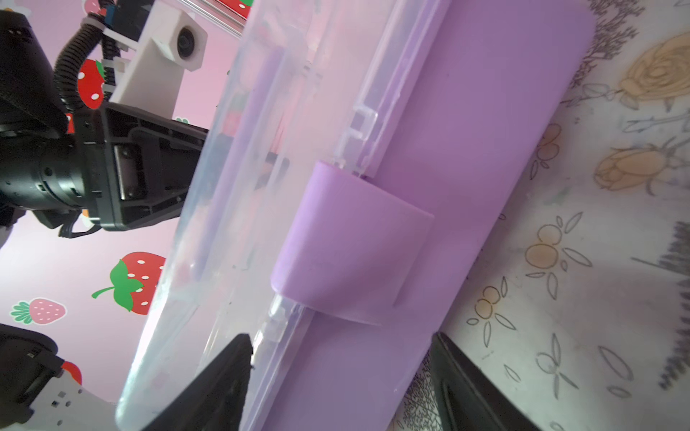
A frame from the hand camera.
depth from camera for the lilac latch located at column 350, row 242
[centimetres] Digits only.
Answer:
8.9
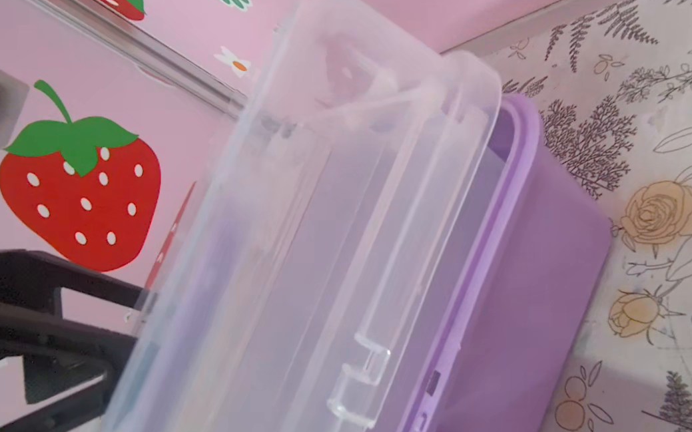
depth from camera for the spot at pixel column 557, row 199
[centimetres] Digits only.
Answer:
14.7
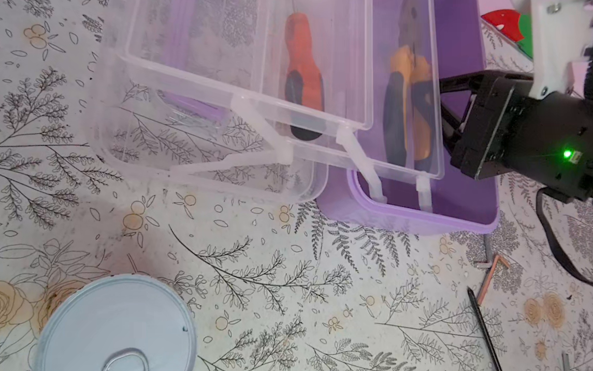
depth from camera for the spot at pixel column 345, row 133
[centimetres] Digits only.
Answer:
19.4
